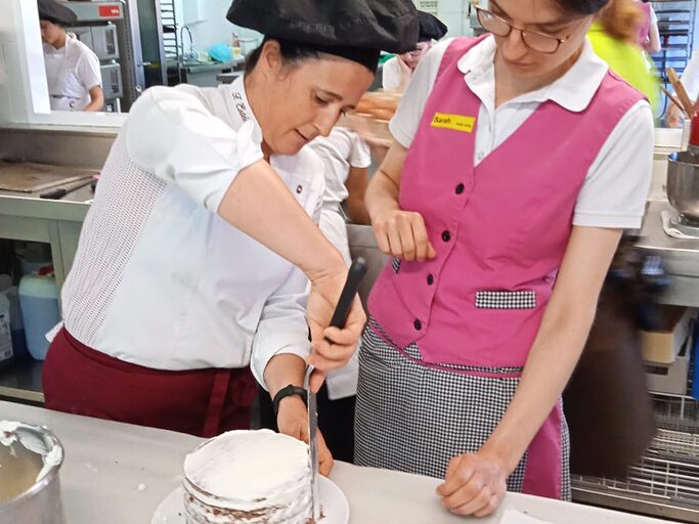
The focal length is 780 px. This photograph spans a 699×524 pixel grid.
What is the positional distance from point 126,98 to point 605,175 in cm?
438

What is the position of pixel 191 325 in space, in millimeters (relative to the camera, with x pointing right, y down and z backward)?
(-240, 97, -1185)

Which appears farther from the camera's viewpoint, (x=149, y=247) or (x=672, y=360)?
(x=672, y=360)

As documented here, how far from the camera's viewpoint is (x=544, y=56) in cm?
108

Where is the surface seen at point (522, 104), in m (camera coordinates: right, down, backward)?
(0.26, -0.23, -1.16)

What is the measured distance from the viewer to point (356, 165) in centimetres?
211

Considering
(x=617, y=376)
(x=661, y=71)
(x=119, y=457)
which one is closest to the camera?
(x=119, y=457)

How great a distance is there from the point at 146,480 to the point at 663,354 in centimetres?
149

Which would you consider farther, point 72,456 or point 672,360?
point 672,360

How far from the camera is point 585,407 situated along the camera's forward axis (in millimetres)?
1807

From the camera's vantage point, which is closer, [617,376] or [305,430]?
[305,430]

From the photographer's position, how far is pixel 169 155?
999 mm

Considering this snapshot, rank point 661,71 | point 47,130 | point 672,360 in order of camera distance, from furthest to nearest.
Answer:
point 661,71 → point 47,130 → point 672,360

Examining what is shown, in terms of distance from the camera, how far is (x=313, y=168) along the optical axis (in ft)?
4.39

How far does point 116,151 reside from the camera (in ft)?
3.92

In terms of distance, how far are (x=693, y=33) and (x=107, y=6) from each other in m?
3.46

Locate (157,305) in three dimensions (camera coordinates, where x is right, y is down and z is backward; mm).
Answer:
(-289, 65, -1168)

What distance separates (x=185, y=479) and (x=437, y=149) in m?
0.65

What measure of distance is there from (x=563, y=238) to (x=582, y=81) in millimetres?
229

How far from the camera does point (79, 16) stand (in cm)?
433

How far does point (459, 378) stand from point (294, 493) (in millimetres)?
507

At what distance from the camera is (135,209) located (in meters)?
1.16

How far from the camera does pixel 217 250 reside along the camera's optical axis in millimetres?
1164
